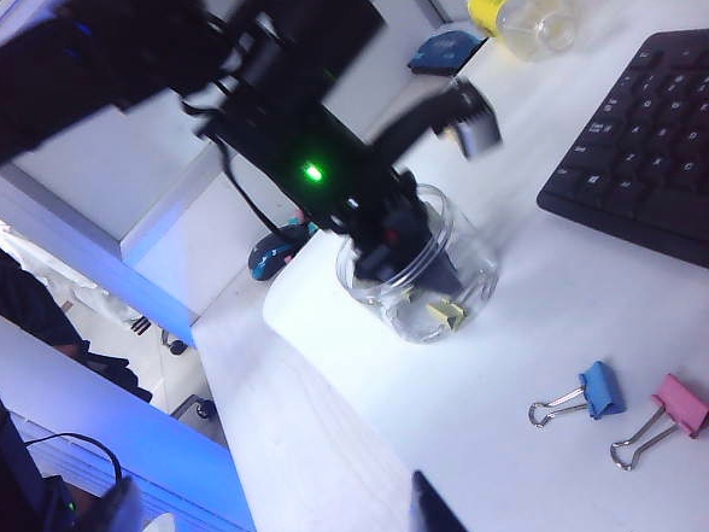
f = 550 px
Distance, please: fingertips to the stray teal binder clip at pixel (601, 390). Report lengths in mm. 235mm
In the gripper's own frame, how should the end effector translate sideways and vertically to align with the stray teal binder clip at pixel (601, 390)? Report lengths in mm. right: 143mm, down: 117mm
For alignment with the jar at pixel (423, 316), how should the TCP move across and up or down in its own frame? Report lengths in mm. right: 69mm, down: 145mm
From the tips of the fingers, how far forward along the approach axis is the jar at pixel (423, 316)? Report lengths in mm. 244mm
